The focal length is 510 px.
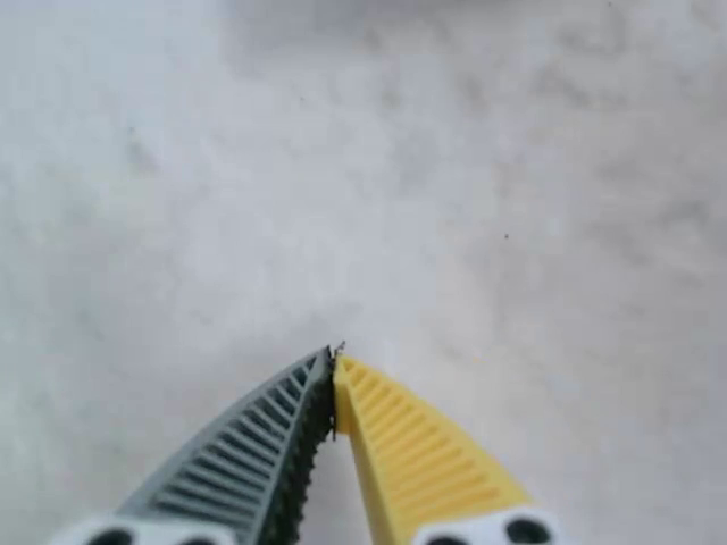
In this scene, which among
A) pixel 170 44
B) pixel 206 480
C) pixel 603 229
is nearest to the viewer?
pixel 206 480

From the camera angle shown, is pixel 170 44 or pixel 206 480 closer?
pixel 206 480

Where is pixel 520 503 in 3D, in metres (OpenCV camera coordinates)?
(0.024, 0.036, 0.081)

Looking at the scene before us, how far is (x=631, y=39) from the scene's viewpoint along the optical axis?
0.499 feet

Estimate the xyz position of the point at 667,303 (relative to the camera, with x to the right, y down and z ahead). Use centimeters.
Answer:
(8.2, 0.8, 14.1)

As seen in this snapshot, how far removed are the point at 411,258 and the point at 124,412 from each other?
0.354 ft

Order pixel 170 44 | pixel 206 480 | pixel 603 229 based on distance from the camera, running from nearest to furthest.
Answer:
pixel 206 480 → pixel 603 229 → pixel 170 44

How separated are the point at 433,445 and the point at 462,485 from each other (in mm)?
12

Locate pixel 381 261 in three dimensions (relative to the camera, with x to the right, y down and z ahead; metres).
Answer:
(0.005, -0.004, 0.160)

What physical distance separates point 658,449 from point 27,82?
0.817 feet

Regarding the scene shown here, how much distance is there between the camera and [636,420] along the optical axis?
5.42 inches

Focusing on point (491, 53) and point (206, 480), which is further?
point (491, 53)

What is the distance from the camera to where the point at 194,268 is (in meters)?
0.173

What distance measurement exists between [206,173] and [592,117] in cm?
12.5

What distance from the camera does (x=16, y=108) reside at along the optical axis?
0.198 metres

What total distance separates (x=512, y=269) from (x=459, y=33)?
0.255ft

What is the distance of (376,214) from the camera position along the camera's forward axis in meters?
0.162

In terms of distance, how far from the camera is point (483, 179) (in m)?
0.156

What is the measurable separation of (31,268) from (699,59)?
228mm

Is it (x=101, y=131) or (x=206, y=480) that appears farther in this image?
(x=101, y=131)

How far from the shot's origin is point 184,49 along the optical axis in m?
0.186

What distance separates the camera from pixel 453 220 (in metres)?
0.157

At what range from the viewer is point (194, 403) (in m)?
0.166
